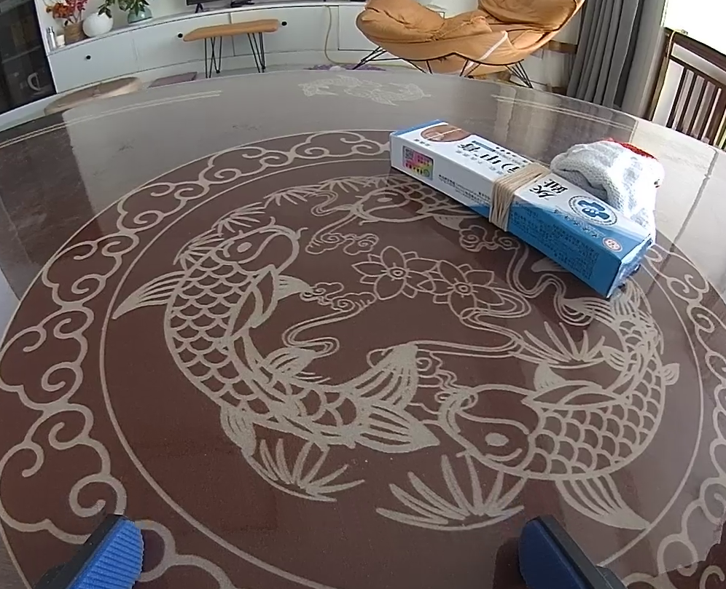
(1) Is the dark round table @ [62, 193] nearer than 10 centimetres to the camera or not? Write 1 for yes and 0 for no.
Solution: 0
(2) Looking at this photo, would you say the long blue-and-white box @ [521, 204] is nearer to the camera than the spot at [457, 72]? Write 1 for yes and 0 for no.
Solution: 1
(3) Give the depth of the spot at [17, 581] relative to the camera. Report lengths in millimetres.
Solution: 81 millimetres.
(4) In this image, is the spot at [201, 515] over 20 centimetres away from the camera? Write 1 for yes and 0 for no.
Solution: 0
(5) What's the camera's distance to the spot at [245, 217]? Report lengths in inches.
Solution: 8.4 inches.
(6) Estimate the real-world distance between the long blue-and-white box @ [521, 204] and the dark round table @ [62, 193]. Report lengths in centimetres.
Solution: 27.3 centimetres.
